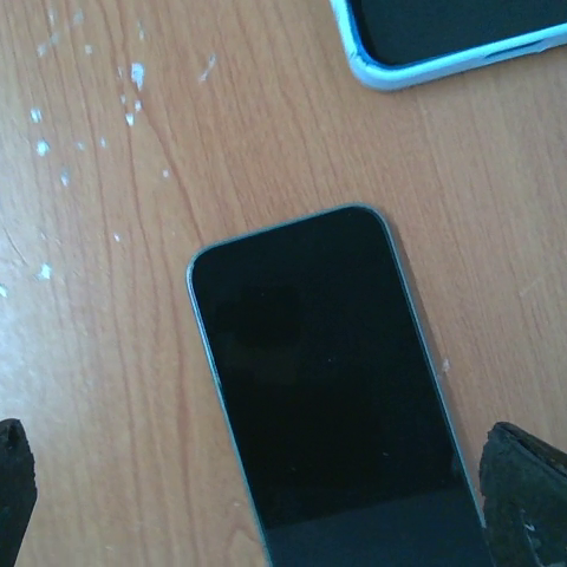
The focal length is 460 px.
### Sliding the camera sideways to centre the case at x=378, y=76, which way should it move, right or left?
right

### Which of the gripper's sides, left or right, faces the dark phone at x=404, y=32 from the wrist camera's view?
right

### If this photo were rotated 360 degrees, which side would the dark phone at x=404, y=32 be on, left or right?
right

